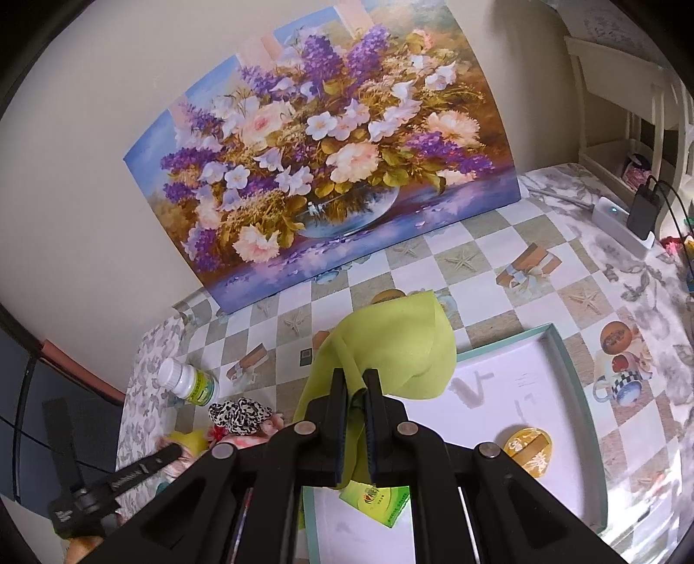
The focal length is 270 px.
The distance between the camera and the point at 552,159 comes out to 37.1 centimetres.
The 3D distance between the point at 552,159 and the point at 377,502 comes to 65.0 centimetres.
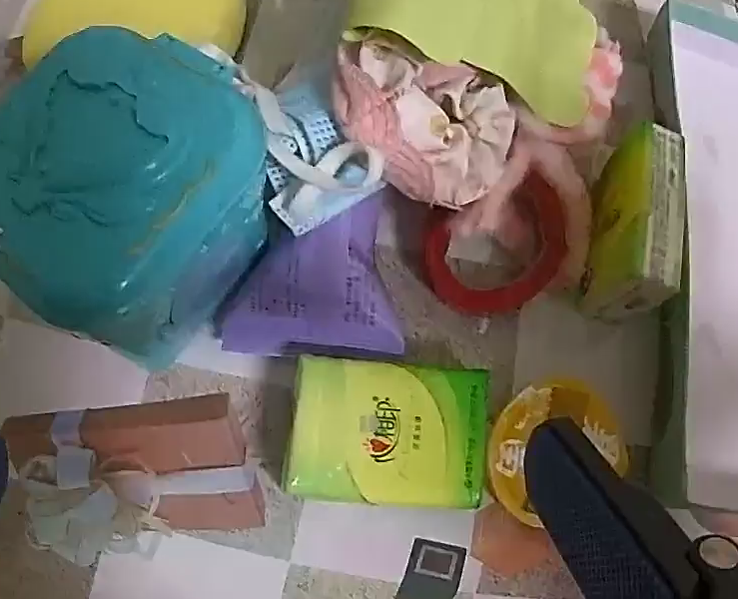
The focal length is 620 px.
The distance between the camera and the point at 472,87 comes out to 17.9 centimetres.
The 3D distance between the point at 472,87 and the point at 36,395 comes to 18.3 centimetres.
